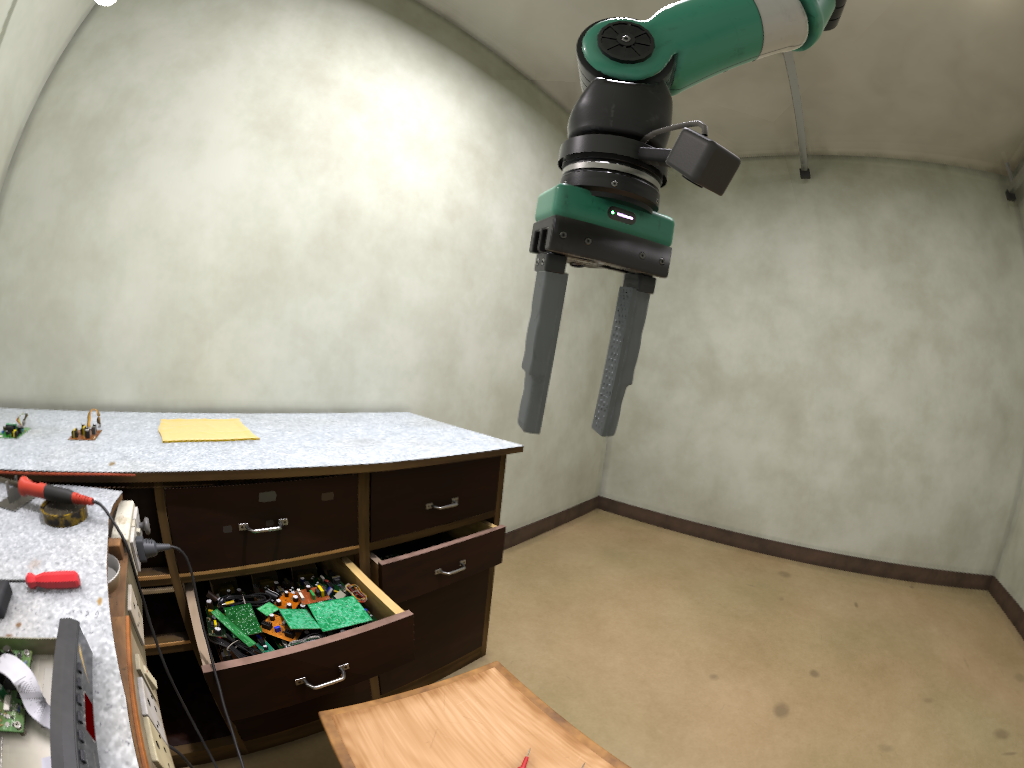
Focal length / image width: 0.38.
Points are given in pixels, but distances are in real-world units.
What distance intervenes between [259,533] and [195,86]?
49.93 inches

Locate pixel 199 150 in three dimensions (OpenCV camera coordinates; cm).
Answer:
(-90.8, -67.8, 71.6)

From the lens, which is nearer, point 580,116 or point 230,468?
point 580,116

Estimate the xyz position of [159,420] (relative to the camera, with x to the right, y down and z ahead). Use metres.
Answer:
(-0.879, 0.091, 0.680)

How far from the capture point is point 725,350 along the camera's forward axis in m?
2.17

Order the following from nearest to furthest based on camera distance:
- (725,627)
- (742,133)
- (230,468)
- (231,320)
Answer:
(230,468)
(231,320)
(725,627)
(742,133)

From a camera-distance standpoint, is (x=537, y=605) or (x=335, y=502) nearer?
(x=335, y=502)

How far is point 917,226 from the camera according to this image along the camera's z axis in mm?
1252

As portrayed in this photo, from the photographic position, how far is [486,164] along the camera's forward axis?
5.139 ft

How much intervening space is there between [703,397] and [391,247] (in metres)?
2.01

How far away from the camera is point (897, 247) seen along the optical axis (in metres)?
1.37

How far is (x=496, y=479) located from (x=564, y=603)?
0.85 m

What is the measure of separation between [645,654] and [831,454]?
1598 millimetres

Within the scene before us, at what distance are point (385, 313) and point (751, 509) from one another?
2.30 m

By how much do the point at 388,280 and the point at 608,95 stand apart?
124.9cm

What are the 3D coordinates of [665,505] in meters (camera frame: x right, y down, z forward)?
(1.039, 0.822, 2.394)

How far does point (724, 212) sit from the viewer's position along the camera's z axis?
2142mm

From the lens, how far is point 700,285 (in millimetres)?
2280

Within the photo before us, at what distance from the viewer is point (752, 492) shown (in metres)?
2.01

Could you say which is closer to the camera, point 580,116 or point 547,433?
point 580,116

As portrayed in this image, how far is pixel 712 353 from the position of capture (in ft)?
7.32

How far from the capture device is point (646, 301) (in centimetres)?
23.3

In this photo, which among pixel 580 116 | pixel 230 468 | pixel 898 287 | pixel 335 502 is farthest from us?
pixel 898 287
